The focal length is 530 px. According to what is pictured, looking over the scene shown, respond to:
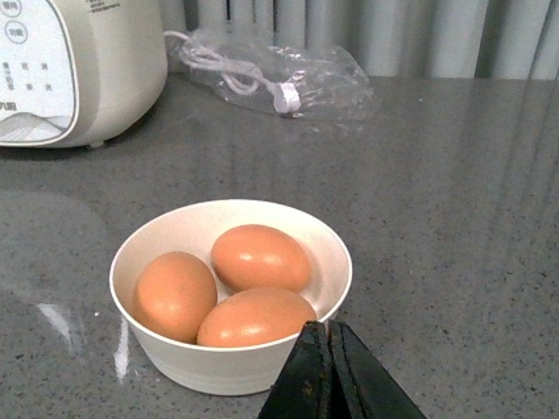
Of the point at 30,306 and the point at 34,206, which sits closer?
the point at 30,306

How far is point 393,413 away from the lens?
2.88 inches

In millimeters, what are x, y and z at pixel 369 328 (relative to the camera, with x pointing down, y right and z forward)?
(65, 49, 288)

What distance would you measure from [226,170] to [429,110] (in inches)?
10.05

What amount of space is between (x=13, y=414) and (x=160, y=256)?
99 millimetres

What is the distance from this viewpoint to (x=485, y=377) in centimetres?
26.0

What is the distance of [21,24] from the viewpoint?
0.381 meters

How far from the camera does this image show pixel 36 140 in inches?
16.85

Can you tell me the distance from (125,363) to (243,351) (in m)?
0.085

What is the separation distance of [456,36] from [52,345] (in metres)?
0.594

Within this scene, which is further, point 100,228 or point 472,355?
point 100,228

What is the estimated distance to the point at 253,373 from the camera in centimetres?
22.7

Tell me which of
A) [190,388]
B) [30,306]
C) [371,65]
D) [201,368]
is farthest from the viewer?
[371,65]

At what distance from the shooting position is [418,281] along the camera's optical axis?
1.059ft

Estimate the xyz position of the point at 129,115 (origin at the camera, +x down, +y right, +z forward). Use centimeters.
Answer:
(-8.4, -13.4, 46.8)

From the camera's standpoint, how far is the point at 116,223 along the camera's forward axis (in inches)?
14.72

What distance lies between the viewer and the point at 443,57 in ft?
2.238

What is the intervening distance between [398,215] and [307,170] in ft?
0.311

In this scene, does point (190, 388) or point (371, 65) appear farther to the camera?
point (371, 65)

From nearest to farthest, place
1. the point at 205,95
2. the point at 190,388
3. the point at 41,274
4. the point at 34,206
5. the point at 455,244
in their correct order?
the point at 190,388 → the point at 41,274 → the point at 455,244 → the point at 34,206 → the point at 205,95

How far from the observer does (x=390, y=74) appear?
0.691 meters

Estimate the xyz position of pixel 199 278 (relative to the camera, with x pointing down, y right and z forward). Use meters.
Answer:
(0.034, -0.039, 0.257)

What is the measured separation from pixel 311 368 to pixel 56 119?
1.296 ft
